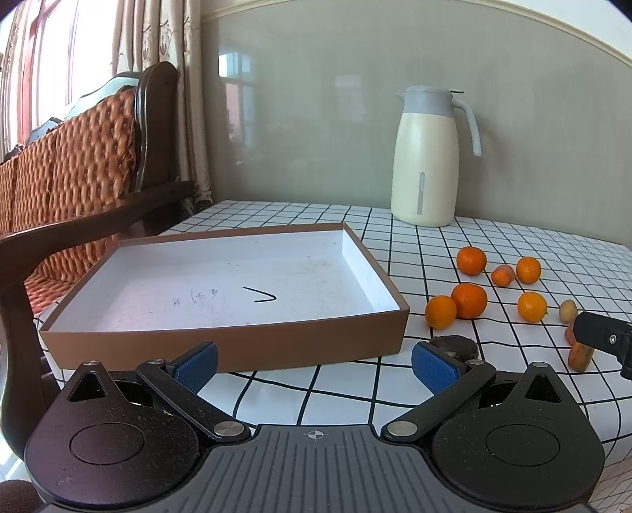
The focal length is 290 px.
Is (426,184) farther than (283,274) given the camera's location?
Yes

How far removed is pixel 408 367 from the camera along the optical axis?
0.728ft

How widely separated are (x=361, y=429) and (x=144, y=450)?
1.93 inches

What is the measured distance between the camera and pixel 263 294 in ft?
1.06

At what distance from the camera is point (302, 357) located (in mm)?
222

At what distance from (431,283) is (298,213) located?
0.34 meters

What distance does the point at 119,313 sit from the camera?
0.28 metres

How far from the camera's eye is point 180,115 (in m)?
0.63

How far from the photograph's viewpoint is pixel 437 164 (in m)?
0.47

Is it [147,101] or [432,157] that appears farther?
[147,101]

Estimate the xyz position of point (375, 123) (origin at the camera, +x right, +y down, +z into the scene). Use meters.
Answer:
(0.134, -0.333, 0.592)

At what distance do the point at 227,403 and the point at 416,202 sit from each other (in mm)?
461

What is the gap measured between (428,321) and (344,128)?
51.6 cm

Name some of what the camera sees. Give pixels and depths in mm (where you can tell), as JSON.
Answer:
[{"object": "shallow brown box", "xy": [221, 347]}, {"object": "wooden sofa", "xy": [79, 166], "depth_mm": 595}]

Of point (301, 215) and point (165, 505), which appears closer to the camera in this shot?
point (165, 505)

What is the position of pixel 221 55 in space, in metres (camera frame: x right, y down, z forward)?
(-0.249, -0.570, 0.591)

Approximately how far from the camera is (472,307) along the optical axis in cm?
26.4

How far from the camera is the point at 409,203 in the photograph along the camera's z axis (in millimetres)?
521
